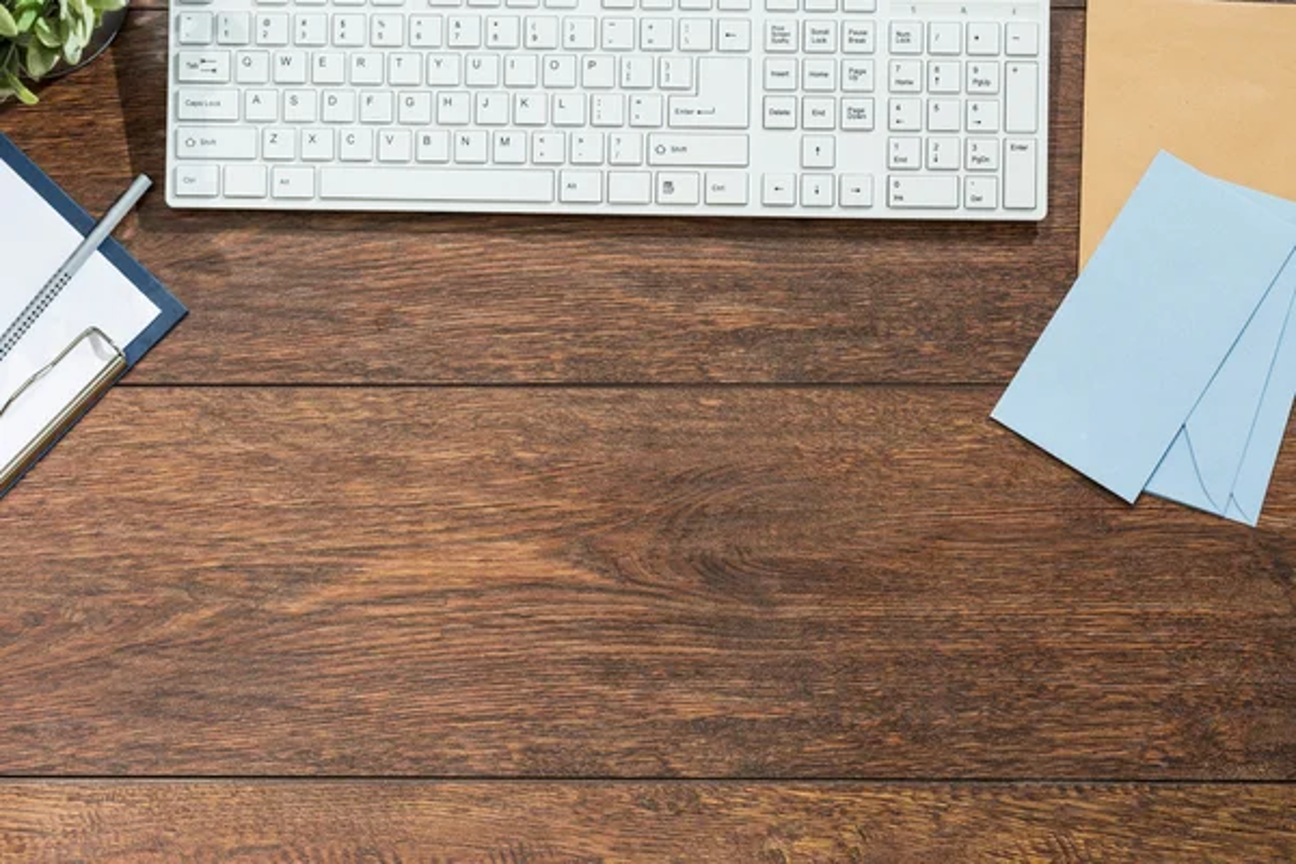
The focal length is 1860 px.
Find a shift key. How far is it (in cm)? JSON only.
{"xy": [214, 143], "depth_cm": 93.2}
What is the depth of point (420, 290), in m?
0.953
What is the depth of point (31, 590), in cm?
94.5
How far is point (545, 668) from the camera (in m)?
0.949
